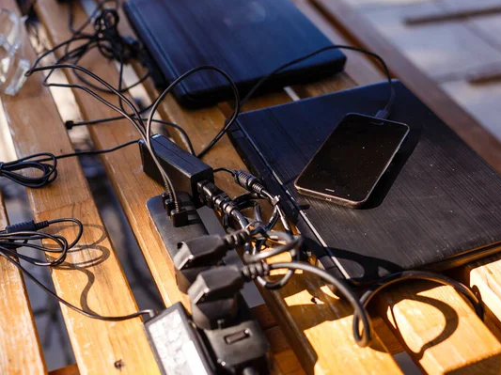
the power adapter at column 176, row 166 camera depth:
104 centimeters
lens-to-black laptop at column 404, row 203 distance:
102 centimeters
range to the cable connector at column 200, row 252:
91 centimeters
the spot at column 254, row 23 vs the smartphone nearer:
the smartphone
